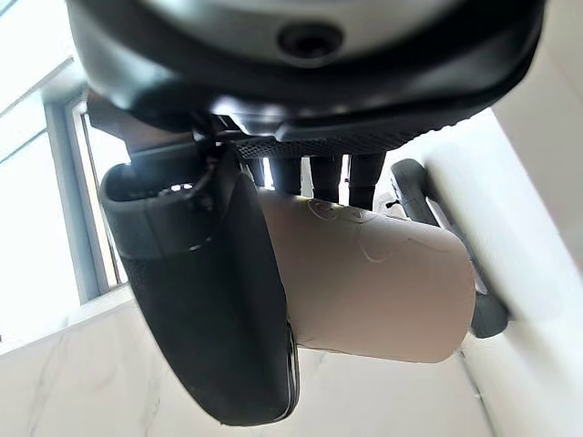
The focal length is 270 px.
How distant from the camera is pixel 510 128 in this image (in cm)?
15.7

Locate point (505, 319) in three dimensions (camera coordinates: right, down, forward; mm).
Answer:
(205, 88, 261)

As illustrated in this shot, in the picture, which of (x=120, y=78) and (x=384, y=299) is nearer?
(x=120, y=78)

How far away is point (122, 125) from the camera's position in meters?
0.054

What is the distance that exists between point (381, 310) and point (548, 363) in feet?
0.875

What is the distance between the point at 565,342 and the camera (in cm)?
20.4

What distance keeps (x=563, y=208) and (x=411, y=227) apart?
0.324ft

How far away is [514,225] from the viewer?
0.204m

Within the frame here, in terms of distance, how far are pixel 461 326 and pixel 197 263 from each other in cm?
11.1

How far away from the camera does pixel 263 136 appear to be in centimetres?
6.4

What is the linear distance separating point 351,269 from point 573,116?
153 millimetres

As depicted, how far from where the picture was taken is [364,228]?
0.372 feet

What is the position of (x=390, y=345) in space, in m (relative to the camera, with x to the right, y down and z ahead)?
(0.040, 0.048, 0.111)

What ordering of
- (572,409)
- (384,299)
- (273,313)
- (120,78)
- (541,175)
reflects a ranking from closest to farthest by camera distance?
(120,78) → (273,313) → (384,299) → (541,175) → (572,409)

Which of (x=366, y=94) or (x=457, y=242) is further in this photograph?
(x=457, y=242)

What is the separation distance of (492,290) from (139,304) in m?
0.364

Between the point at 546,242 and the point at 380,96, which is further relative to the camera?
the point at 546,242

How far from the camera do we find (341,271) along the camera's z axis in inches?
4.07

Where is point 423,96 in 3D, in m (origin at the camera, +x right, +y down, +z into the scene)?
(0.024, -0.023, 0.049)

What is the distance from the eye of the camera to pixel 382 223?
11.8cm

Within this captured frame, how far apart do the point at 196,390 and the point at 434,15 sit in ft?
0.300

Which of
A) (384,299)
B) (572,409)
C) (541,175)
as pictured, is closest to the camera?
(384,299)

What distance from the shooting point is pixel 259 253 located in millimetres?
70
